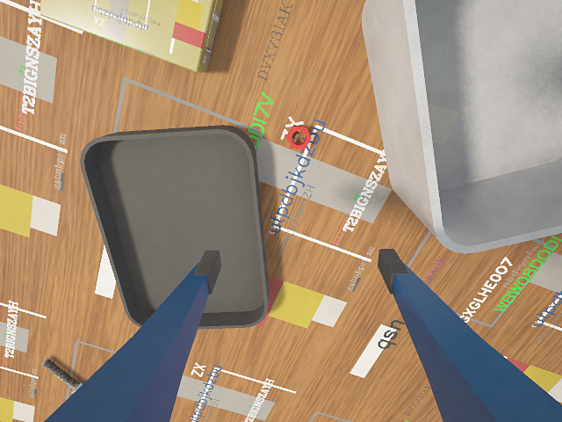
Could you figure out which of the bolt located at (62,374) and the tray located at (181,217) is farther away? The bolt.
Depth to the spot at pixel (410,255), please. 28.3 centimetres.
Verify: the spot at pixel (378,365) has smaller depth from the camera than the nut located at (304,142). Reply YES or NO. NO.
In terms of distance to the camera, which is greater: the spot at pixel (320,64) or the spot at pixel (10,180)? The spot at pixel (10,180).
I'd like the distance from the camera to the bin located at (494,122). 23.6 centimetres.
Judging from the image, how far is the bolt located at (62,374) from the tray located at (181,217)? 22.9 centimetres.
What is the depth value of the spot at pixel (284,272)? 29.3 centimetres.
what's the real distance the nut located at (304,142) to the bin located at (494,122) 13.8 centimetres.
